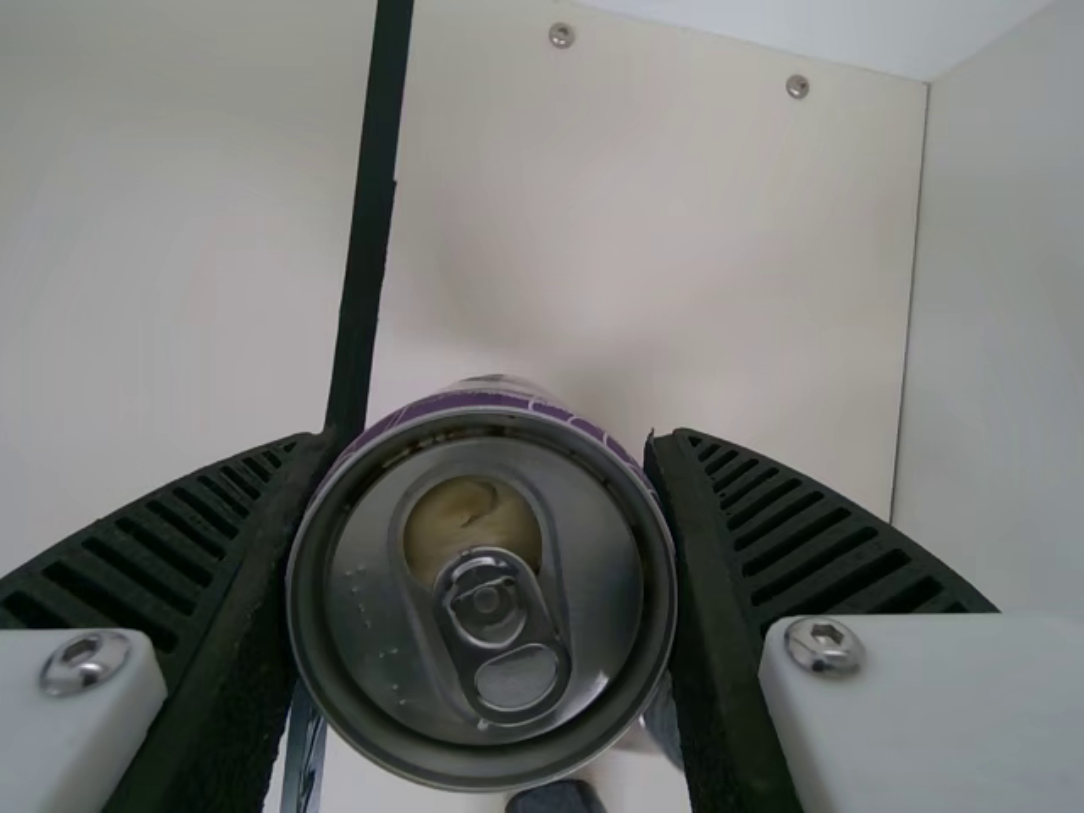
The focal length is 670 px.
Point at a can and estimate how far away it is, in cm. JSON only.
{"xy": [483, 588], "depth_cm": 9.2}
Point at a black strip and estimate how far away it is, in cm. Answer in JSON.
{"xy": [375, 193], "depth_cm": 33.8}
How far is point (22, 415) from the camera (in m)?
0.307
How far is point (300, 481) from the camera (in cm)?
10.2
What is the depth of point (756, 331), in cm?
37.1
